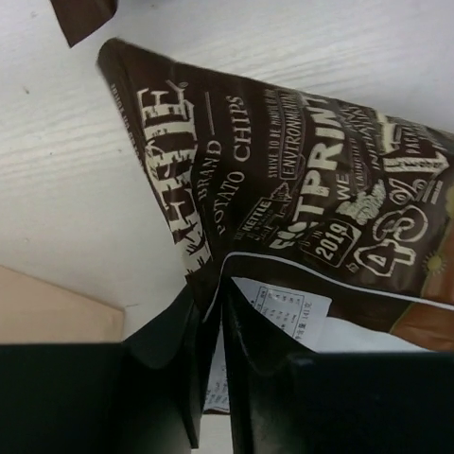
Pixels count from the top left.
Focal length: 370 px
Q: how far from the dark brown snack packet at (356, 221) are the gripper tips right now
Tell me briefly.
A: 0.059 meters in a straight line.
